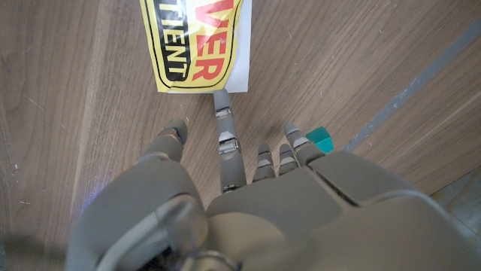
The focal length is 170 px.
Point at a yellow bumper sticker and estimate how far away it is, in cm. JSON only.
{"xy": [191, 25], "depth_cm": 17.1}
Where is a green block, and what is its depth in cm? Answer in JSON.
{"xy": [319, 136], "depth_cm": 23.6}
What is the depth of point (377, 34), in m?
0.19
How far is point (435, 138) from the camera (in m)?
0.27
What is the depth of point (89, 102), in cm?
20.8
